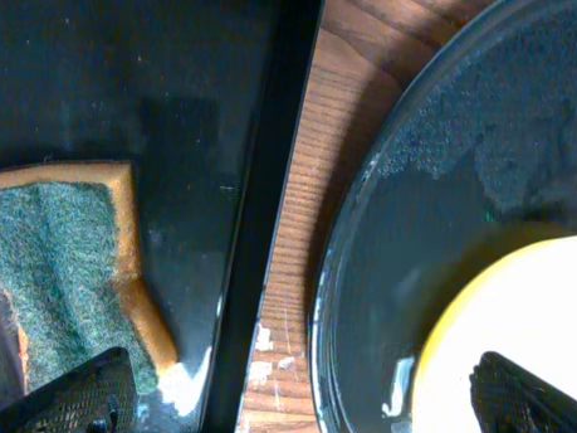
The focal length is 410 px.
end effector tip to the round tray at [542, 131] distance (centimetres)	19.2
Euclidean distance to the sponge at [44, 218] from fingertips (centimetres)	10.8
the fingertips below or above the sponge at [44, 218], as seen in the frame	below
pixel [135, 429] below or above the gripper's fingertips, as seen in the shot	below
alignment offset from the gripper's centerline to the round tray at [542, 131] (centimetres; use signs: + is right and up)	[12.6, 2.4]
